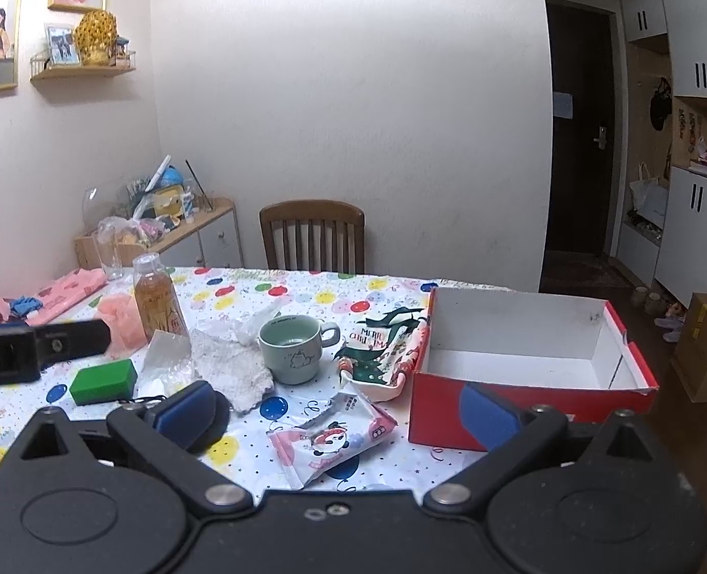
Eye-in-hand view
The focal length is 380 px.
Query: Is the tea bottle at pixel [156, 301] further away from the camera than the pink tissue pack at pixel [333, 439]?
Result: Yep.
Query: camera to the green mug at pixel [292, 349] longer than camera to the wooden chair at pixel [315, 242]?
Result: Nope.
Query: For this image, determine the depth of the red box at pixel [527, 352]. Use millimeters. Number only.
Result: 544
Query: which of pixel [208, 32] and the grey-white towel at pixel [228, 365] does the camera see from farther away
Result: pixel [208, 32]
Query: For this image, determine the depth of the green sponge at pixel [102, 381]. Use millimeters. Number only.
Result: 478
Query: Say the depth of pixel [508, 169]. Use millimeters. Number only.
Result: 1306
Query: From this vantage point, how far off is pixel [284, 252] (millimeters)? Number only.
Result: 1580
